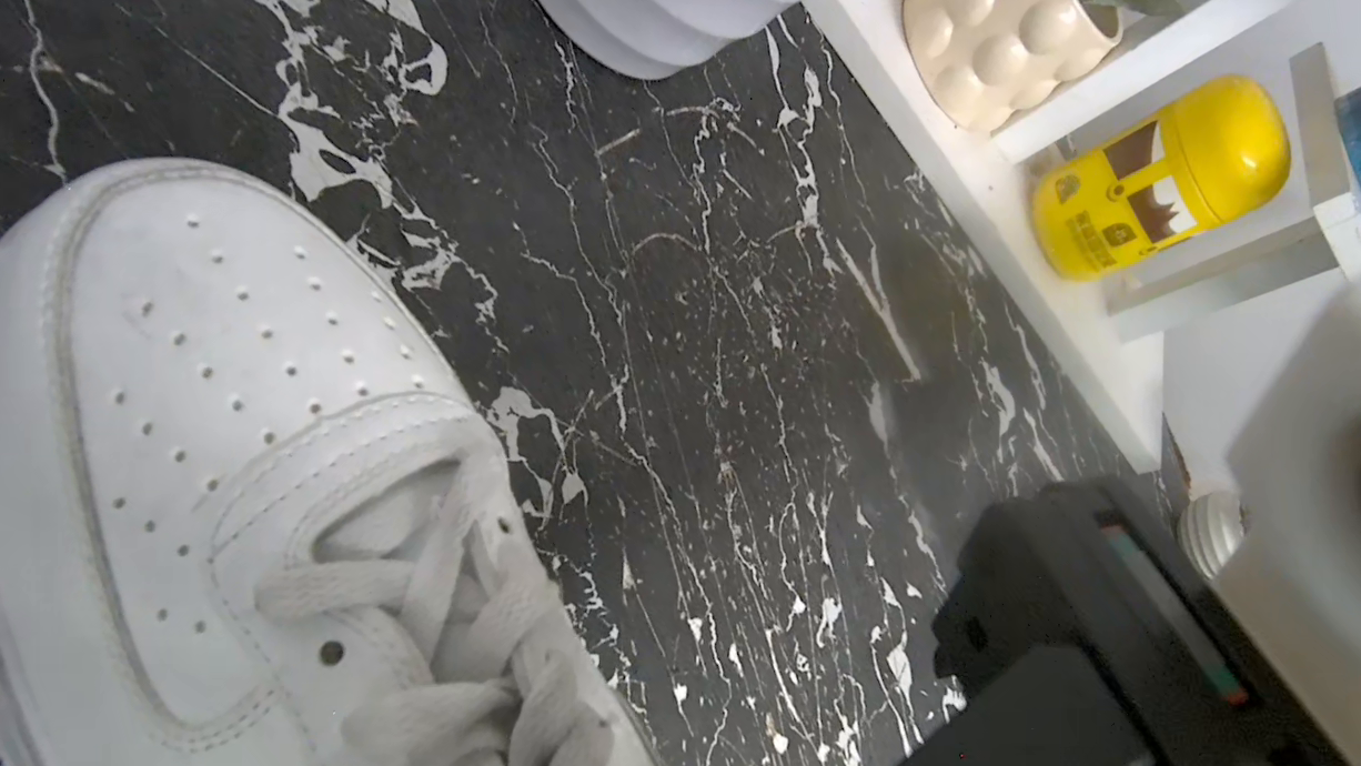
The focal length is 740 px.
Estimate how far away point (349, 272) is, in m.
0.154
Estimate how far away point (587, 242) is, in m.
0.264
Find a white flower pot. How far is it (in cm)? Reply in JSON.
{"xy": [1006, 34], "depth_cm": 38.9}
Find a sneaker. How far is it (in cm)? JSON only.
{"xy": [310, 728], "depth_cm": 12.1}
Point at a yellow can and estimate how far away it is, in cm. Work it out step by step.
Pixel: (1198, 164)
Opposite edges: (1134, 129), (1188, 236)
Size in pixels = √((1188 − 1134)² + (236 − 129)²) = 120 px
True size ≈ 6.5 cm
Depth = focal length × true size / size in pixels = 740 × 6.5 / 120 = 40.1 cm
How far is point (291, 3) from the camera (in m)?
0.214
